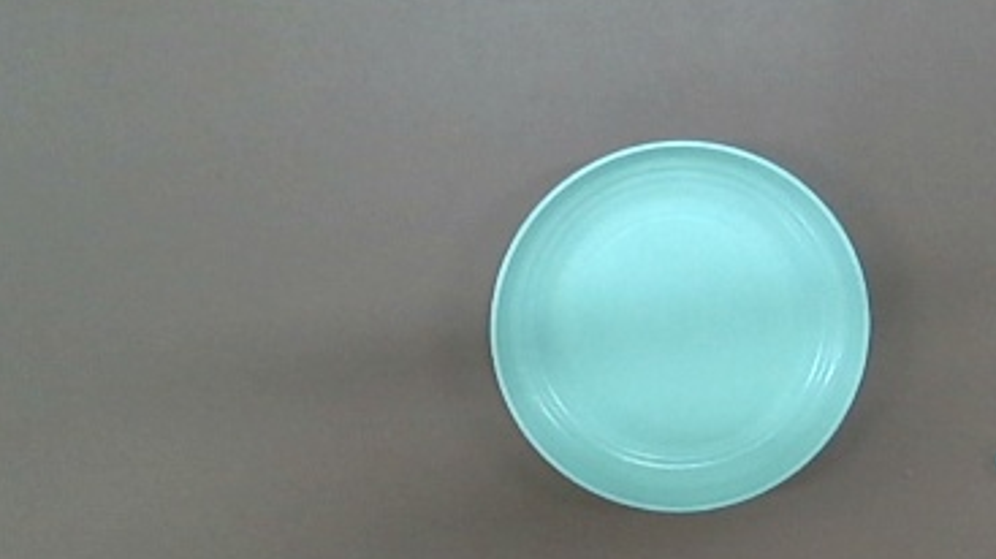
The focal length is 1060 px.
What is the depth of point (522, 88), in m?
0.542
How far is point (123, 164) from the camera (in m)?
0.542
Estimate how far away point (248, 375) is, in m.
0.572
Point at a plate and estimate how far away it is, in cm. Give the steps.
Position in the image: (682, 313)
Edge pixels: (492, 326), (867, 326)
Apparent span = 867 − 492 = 375 px
Real span ≈ 19.6 cm
Depth = focal length × real span ÷ apparent span = 1060 × 19.6 ÷ 375 = 55.4 cm
